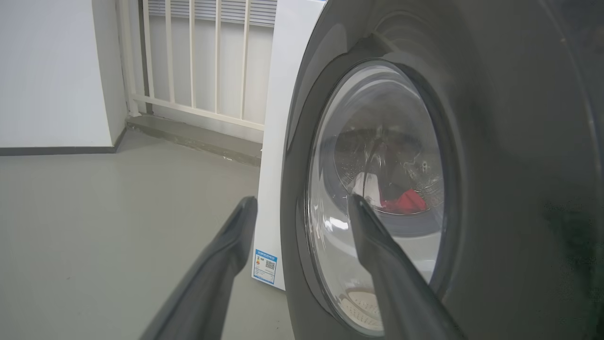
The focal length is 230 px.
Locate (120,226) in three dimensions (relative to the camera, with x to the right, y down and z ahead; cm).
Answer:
(-68.2, 16.5, 82.7)

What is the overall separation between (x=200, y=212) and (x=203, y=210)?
18mm

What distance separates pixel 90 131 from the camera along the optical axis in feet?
3.817

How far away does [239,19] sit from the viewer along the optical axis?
1.106 meters

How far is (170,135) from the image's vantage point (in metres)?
1.413

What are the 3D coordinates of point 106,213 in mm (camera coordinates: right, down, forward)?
(-776, 122, 874)

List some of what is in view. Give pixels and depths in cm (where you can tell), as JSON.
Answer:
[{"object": "white wall", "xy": [47, 71]}, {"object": "white railing", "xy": [192, 56], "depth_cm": 122.6}]

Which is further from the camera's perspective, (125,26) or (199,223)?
(125,26)

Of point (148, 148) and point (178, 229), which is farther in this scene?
point (148, 148)

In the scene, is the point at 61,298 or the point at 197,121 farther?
the point at 197,121

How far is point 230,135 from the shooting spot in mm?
1442

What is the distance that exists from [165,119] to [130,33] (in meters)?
0.506

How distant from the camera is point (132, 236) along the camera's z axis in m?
0.795

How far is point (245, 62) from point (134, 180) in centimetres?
81.0

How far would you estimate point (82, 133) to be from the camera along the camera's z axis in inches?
45.55

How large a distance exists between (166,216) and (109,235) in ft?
0.623

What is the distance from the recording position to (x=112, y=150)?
1.276 meters

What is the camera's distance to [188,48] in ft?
4.028
